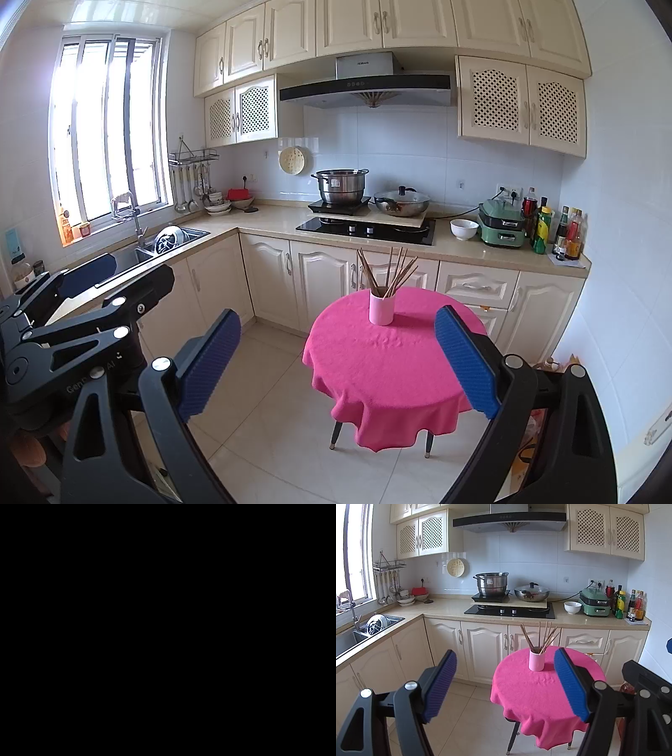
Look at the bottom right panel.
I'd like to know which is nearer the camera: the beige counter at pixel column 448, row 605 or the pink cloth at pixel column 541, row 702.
The pink cloth.
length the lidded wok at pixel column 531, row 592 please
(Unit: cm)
30 cm.
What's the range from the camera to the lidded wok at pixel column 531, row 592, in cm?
132 cm.
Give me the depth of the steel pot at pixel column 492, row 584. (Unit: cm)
140 cm.
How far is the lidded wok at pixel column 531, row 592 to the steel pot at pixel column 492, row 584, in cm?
34 cm.
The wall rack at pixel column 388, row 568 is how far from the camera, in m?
1.48 m.
